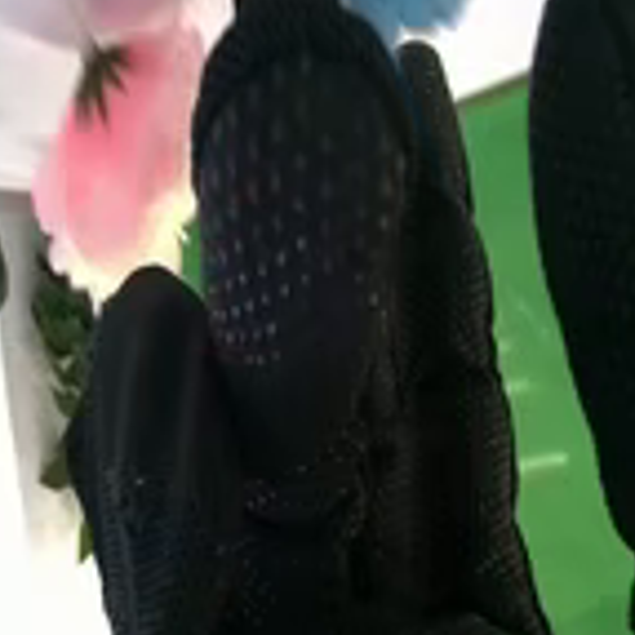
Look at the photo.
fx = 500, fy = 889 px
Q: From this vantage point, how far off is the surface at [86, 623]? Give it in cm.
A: 293.8
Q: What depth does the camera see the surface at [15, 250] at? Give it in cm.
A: 271.7
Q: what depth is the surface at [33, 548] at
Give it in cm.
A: 269.1
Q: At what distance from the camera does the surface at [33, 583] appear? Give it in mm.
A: 2677
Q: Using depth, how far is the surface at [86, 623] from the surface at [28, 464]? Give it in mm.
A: 654
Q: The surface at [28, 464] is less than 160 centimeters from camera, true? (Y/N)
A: N
